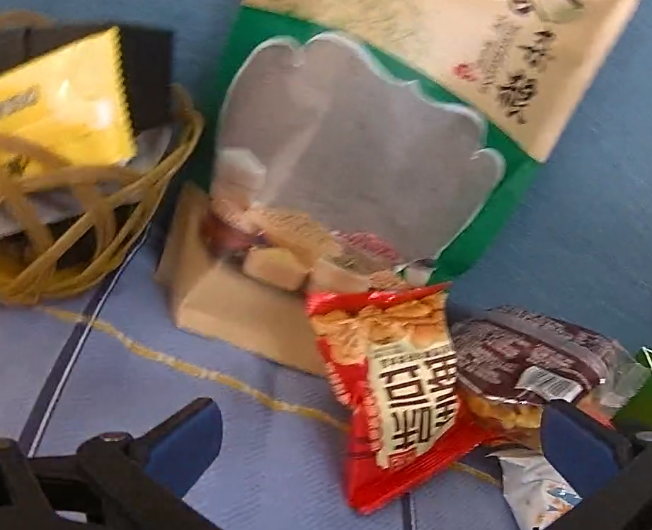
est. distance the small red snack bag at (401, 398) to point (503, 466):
8.4cm
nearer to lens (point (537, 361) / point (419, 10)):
point (419, 10)
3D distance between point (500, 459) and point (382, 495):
7.5cm
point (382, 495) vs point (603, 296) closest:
point (382, 495)
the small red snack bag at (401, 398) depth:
21.6cm
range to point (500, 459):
24.6cm
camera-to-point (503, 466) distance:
24.9cm
